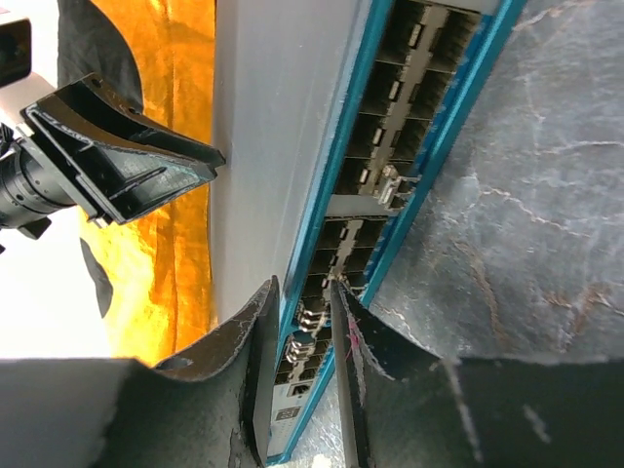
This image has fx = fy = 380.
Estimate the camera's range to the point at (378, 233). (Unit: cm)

14.4

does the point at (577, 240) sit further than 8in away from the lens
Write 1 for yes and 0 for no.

0

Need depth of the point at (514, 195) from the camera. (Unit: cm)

10.0

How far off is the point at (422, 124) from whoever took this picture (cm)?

11.4

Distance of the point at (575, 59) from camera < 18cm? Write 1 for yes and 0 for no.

1

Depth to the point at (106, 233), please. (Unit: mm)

425

